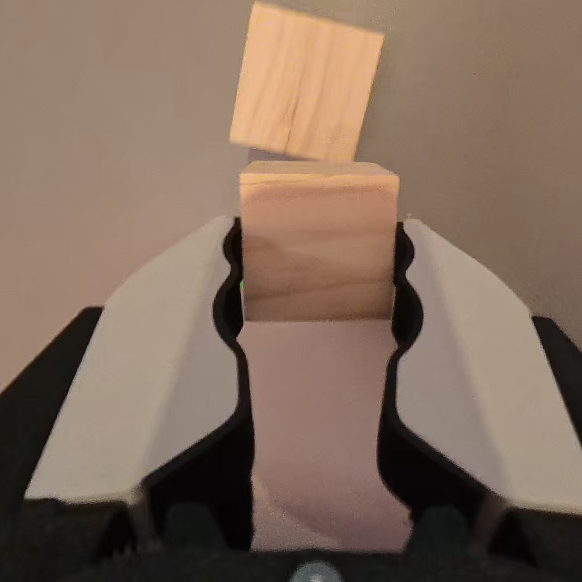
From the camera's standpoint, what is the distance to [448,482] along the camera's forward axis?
0.07 metres

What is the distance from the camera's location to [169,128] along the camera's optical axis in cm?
24.0

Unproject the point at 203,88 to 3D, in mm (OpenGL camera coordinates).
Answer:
(-41, 99, -232)

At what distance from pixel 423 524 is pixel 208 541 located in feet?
0.09

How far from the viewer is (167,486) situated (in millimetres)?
67

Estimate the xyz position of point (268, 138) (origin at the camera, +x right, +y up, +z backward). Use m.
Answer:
(-0.008, 0.062, -0.190)

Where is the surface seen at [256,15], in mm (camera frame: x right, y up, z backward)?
(-12, 103, -175)

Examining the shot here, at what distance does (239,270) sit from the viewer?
0.405 feet

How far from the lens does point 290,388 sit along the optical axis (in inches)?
11.17

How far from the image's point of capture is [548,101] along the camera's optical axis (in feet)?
0.72

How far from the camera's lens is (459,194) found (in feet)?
0.78

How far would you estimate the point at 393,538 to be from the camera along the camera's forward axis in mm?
313

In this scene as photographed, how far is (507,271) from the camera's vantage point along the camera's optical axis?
0.25 meters
